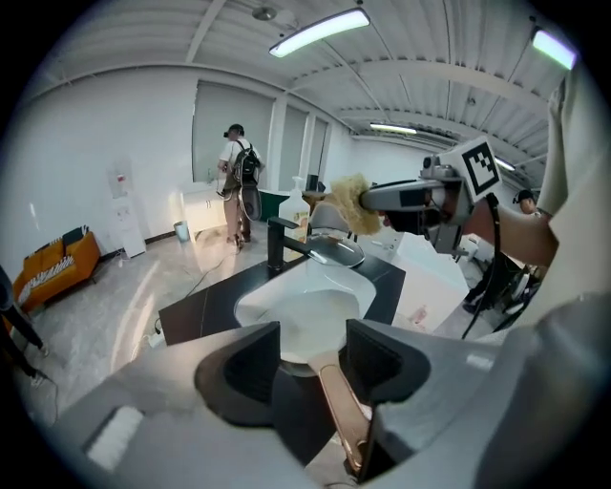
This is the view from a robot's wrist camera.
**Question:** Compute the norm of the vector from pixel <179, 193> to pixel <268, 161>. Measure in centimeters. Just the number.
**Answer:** 180

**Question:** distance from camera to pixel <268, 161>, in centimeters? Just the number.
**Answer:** 268

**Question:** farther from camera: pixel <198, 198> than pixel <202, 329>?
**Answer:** yes

